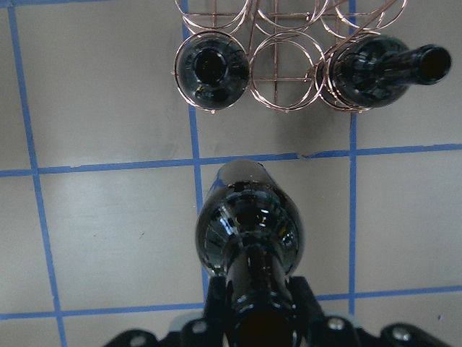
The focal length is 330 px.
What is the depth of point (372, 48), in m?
0.32
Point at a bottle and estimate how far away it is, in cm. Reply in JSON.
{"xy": [212, 63], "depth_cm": 23.7}
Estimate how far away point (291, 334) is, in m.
0.12
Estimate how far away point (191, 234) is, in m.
0.53
